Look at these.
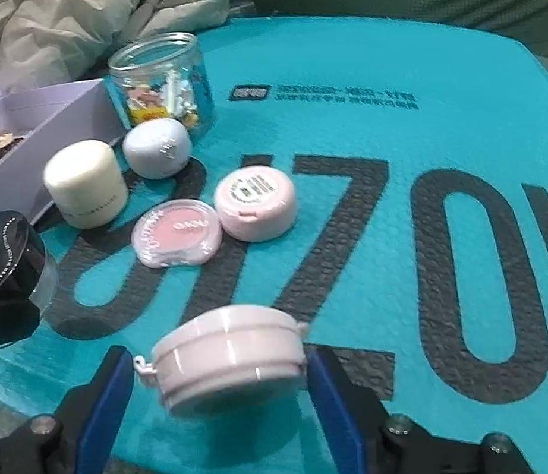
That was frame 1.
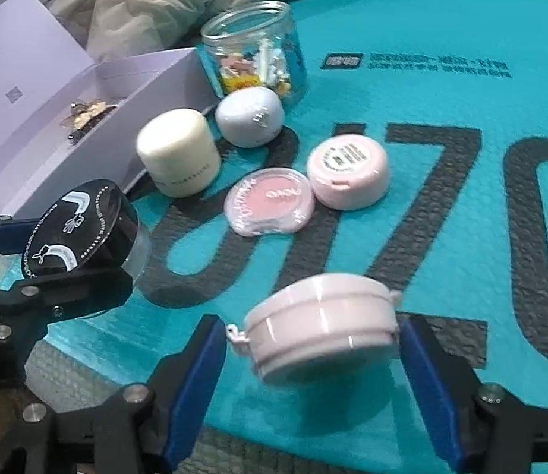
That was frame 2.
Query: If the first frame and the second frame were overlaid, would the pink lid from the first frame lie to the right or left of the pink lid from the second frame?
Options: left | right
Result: left
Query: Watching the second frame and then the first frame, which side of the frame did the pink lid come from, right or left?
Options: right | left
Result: right
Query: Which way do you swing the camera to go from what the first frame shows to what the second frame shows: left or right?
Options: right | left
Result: left
